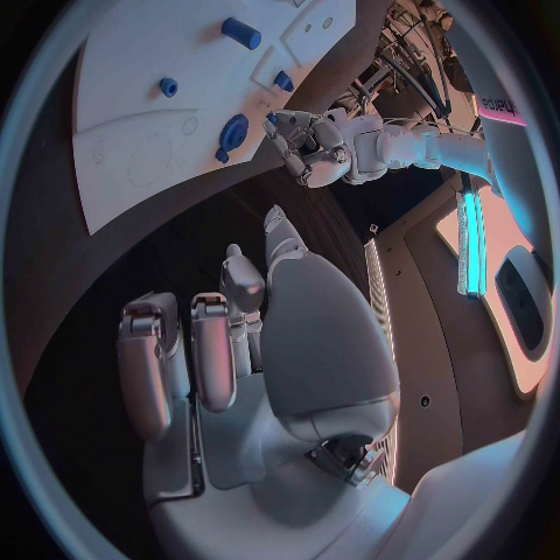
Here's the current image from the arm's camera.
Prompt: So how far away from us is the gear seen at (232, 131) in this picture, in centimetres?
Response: About 21.5 centimetres.

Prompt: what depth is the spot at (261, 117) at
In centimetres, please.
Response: About 26.4 centimetres.

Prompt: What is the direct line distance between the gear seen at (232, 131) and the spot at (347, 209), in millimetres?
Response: About 3100 millimetres.

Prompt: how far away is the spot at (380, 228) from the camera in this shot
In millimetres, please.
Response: About 2768 millimetres.

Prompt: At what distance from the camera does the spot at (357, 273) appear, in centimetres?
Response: About 205.4 centimetres.

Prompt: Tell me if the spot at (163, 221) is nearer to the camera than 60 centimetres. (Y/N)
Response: Y.

